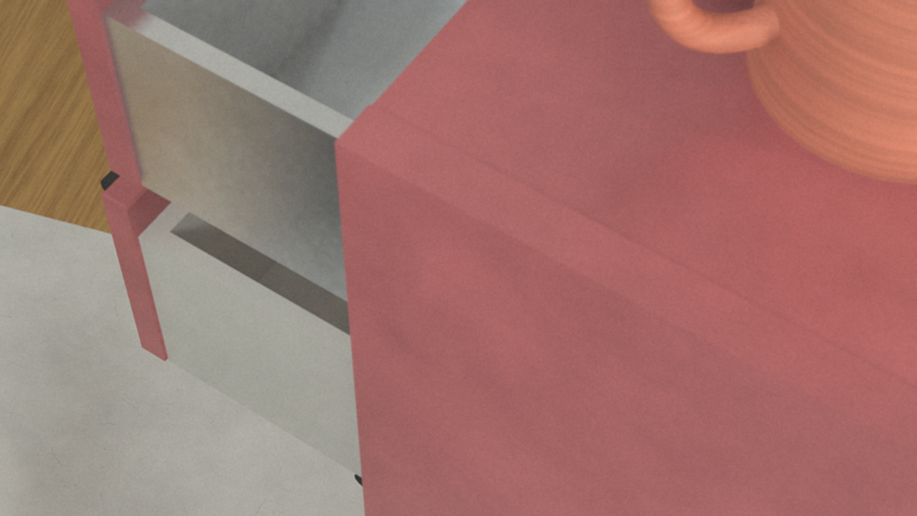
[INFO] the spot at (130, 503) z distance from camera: 106.1 centimeters.
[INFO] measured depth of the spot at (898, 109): 40.7 centimeters.
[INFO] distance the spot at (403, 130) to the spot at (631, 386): 8.8 centimeters.
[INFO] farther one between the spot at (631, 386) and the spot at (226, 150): The spot at (226, 150).
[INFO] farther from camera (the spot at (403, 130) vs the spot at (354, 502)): The spot at (354, 502).
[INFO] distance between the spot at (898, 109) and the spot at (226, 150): 21.4 centimeters.
